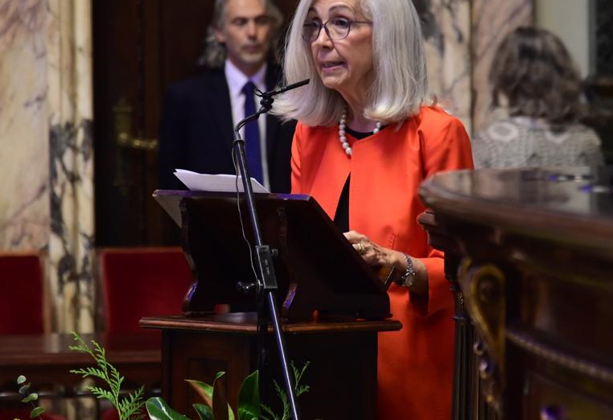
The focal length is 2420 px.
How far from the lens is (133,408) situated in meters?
5.09

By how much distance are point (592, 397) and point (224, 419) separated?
236cm

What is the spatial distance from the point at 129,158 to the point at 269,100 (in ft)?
23.4

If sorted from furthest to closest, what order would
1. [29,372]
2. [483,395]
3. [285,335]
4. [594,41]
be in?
1. [594,41]
2. [29,372]
3. [285,335]
4. [483,395]

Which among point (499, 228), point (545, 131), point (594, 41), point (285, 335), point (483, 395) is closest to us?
point (499, 228)

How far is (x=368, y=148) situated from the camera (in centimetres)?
655

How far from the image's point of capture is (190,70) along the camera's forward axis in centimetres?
1237

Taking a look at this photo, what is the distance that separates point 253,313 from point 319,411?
596 mm

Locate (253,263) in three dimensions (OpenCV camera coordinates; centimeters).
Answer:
(-12, 12, 541)

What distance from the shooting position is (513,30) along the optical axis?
11488 millimetres

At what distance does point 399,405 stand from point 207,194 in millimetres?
976

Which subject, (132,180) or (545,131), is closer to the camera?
(545,131)

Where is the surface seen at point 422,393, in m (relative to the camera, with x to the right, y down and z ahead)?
(0.30, 0.47, 6.22)

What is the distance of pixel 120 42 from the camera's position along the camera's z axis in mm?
12432

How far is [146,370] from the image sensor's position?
8256 millimetres

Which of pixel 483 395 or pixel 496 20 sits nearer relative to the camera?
pixel 483 395

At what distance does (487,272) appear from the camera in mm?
3355

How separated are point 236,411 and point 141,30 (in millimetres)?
7428

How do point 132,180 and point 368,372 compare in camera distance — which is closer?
point 368,372

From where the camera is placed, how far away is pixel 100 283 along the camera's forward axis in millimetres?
10519

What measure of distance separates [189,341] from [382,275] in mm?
664

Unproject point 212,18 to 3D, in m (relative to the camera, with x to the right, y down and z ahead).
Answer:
(-0.47, -0.96, 12.18)

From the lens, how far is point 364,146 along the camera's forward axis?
657 cm
